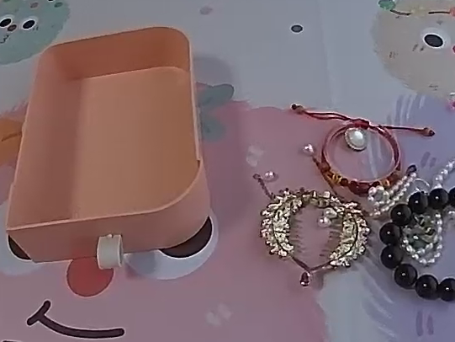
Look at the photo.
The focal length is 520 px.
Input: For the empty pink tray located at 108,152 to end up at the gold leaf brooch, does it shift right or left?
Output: right
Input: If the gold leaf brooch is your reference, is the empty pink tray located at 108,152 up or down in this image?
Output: up
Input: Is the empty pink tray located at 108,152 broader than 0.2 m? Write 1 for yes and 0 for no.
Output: 0
